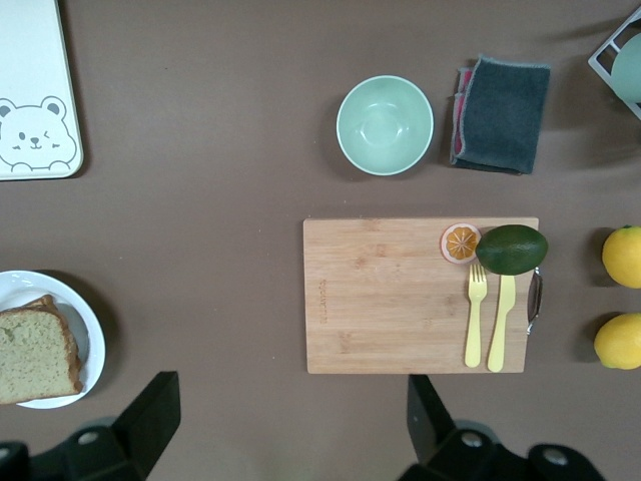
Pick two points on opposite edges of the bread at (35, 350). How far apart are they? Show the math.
Actual size: about 14.3 cm
Opposite edges: (28, 303), (42, 398)
Apparent size = sqrt((42 - 28)^2 + (398 - 303)^2) = 96 px
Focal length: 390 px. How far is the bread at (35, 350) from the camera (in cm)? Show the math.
Distance from the camera = focal length * actual size / apparent size = 390 * 14.3 / 96 = 58.1 cm
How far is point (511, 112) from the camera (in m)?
0.51
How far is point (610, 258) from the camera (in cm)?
52.8
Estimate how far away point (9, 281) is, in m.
0.57
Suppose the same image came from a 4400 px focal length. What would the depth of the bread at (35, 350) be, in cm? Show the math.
Distance from the camera = focal length * actual size / apparent size = 4400 * 14.3 / 96 = 655.4 cm
